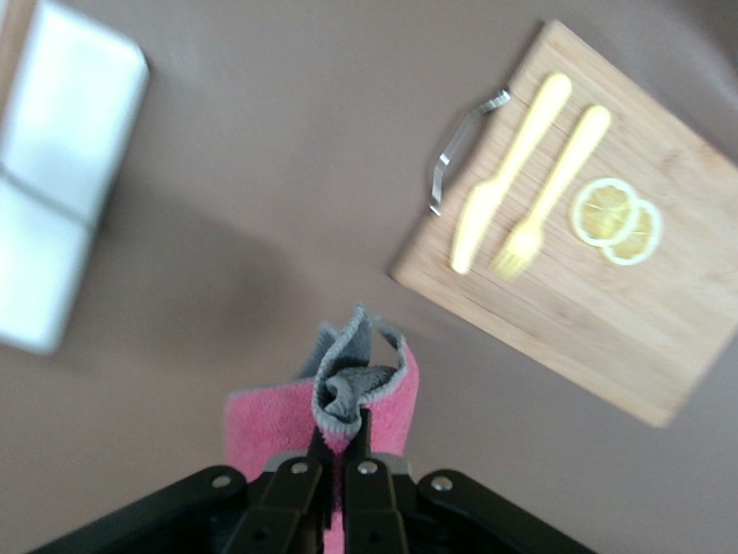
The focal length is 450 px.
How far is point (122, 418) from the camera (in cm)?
37.9
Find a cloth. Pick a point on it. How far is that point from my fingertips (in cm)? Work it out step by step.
Where the fingertips would meet: at (344, 451), depth: about 16.4 cm
Cloth: at (270, 420), depth: about 17.7 cm
Forward = object depth - fingertip depth = 17.7 - 16.4 = 1.3 cm
Right of the fingertips: about -3.0 cm
Down from the fingertips: about -0.7 cm
Total distance = sqrt(forward^2 + right^2 + down^2) = sqrt(1.3^2 + (-3.0)^2 + (-0.7)^2) = 3.3 cm
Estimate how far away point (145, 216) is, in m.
0.342
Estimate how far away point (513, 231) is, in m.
0.379
